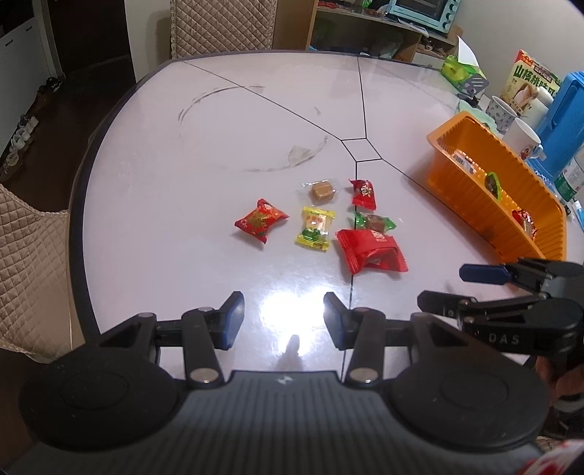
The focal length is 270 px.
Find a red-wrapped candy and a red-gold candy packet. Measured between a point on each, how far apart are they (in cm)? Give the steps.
Red-wrapped candy: pixel (365, 248), depth ≈ 24.1 cm
Red-gold candy packet: pixel (258, 221), depth ≈ 24.8 cm
Gap across the image ≈ 10.1 cm
Depth gap = 24.8 - 24.1 = 0.7 cm
Straight-line distance = √(gap across the image² + depth gap²) = √(10.1² + 0.7²) = 10.1 cm
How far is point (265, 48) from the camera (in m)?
0.993
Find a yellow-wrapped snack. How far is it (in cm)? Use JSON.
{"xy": [315, 233], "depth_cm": 25.7}
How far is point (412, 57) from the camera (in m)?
1.058
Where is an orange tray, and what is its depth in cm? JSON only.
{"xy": [463, 192], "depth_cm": 29.4}
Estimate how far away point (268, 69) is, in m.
0.467
